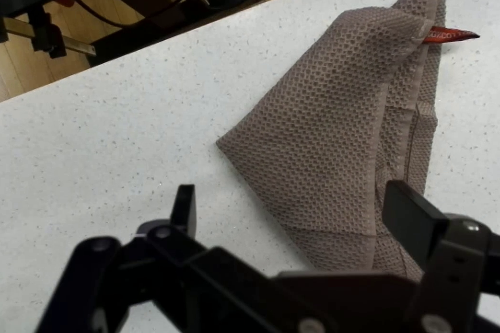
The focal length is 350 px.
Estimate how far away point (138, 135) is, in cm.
34.5
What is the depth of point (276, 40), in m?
0.320
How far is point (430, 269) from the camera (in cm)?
8.5
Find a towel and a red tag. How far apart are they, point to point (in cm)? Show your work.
Towel: pixel (322, 132), depth ≈ 32.0 cm
Red tag: pixel (449, 35), depth ≈ 29.7 cm
Gap in the image plane ≈ 12.9 cm
Depth gap = 32.0 − 29.7 = 2.3 cm
Total distance = √(gap in the image plane² + depth gap²) = √(12.9² + 2.3²) = 13.1 cm
